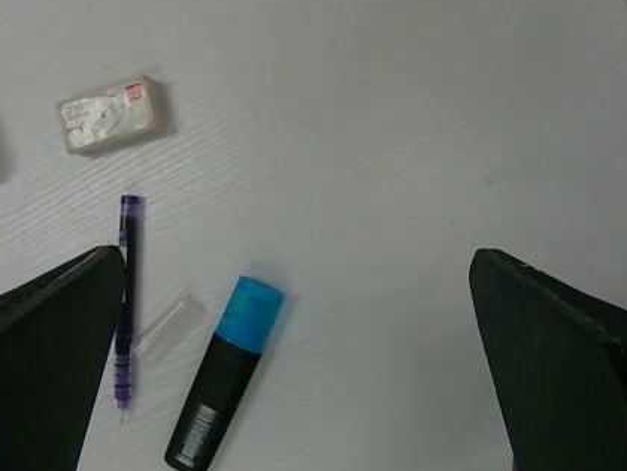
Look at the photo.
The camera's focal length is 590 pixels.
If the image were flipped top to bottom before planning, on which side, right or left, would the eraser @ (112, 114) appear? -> Left
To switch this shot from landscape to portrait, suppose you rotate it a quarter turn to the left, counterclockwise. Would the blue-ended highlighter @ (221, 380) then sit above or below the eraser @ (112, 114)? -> Above
